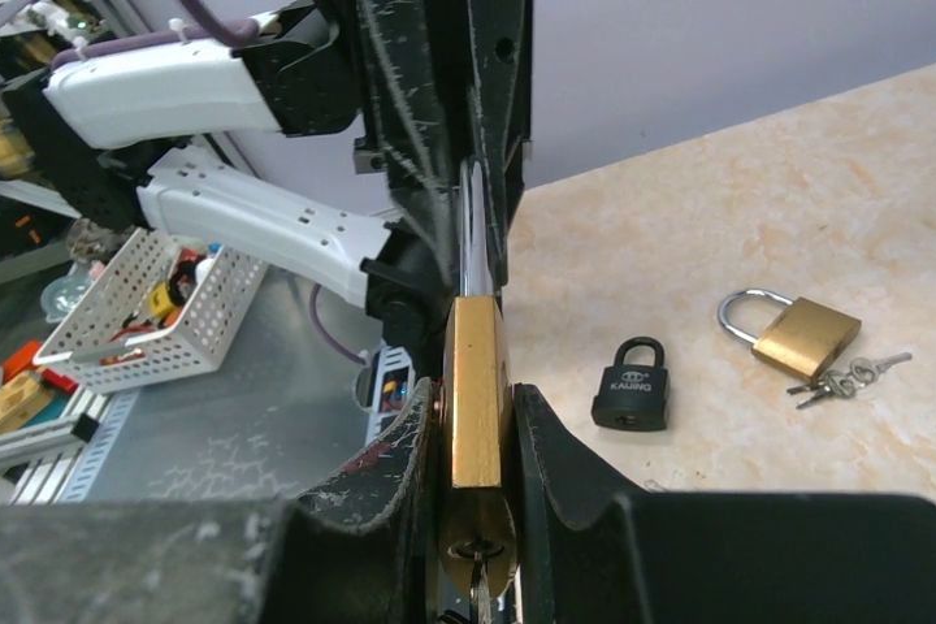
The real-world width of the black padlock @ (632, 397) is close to 2 in.
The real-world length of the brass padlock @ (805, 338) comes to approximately 4 in.
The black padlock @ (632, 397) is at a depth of 17 in.
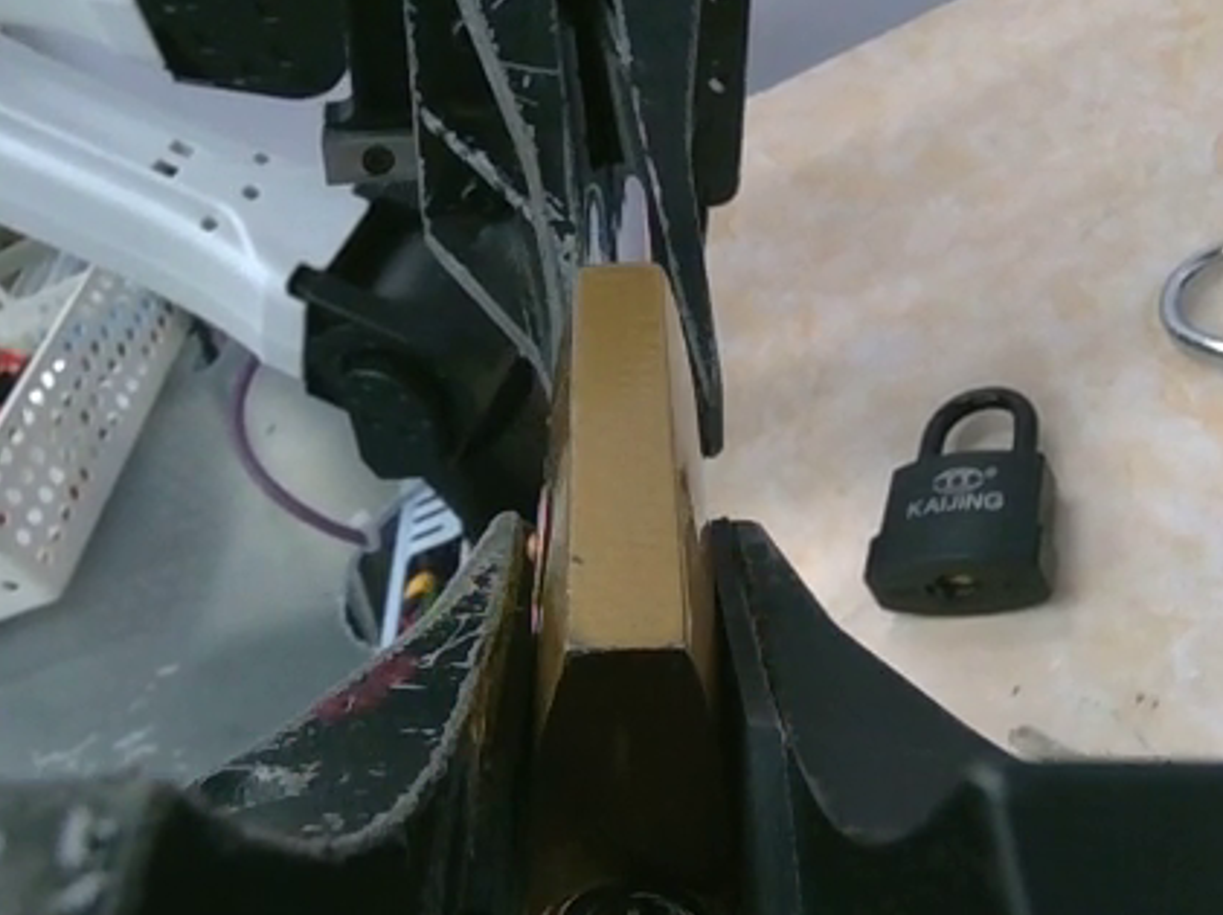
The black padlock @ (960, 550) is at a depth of 15 in.
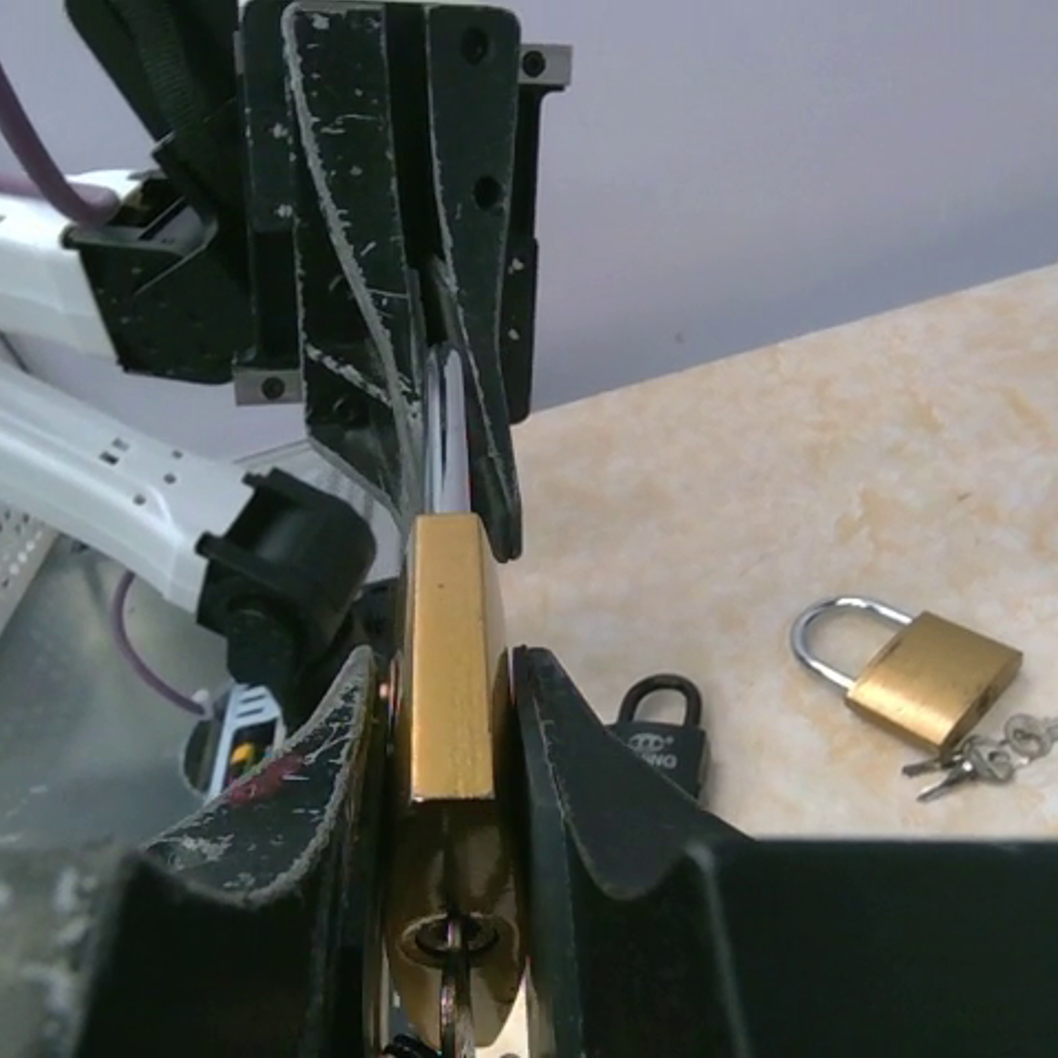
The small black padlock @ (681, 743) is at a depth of 18 in.
